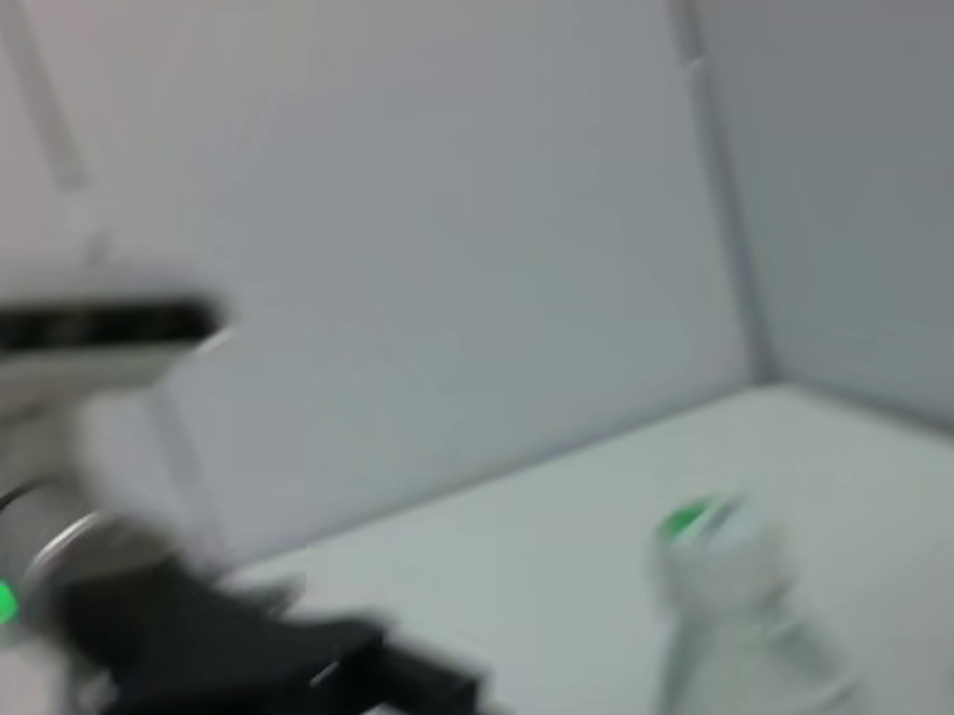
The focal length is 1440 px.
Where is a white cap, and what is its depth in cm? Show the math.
Location: (720, 551)
Edges: (660, 570), (783, 540)
Size in pixels = √((783 − 660)² + (570 − 540)²) = 127 px
True size ≈ 3.1 cm
Distance = focal length × true size ÷ size in pixels = 1440 × 3.1 ÷ 127 = 35.1 cm
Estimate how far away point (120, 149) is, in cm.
82.1
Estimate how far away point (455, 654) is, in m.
0.709
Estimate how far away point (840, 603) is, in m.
0.679
